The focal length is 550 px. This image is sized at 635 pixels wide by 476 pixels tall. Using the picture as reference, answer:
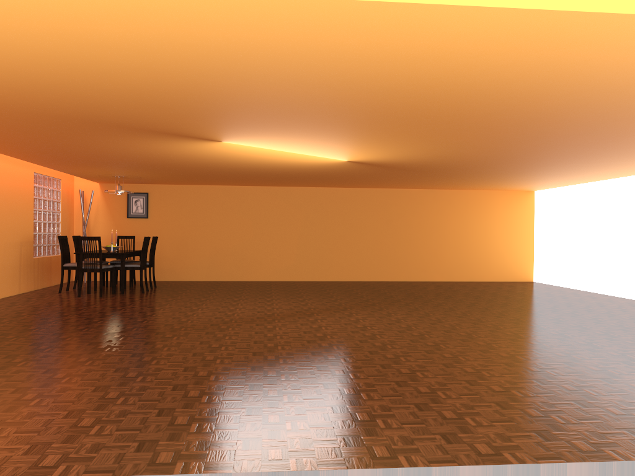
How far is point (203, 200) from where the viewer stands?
9822 millimetres

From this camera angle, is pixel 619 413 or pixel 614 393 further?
pixel 614 393

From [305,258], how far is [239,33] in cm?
776

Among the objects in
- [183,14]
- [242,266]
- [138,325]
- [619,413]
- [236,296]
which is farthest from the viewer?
[242,266]

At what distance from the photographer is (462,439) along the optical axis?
2324 millimetres

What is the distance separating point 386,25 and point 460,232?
841cm

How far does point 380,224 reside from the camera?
10126mm

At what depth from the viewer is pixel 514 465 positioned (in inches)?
81.6

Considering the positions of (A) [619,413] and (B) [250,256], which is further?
(B) [250,256]

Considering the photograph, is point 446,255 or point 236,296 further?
point 446,255

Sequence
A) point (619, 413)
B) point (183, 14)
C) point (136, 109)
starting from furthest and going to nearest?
point (136, 109)
point (619, 413)
point (183, 14)

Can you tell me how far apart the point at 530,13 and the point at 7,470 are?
257 centimetres

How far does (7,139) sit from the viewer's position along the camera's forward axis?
5143 mm

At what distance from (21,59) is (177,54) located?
800 millimetres

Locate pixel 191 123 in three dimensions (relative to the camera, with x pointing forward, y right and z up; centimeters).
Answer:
(427, -98, 89)

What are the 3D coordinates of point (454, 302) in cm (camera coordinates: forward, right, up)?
(709, 177, -83)

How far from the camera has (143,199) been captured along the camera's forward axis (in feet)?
31.9

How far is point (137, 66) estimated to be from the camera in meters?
2.83

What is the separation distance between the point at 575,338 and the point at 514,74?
2.69 metres

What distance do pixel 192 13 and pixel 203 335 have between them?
9.92 ft

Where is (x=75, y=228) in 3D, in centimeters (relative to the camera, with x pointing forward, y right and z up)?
(962, -424, 17)

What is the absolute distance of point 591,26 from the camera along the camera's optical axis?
2235mm

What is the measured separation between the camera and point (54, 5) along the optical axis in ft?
6.82
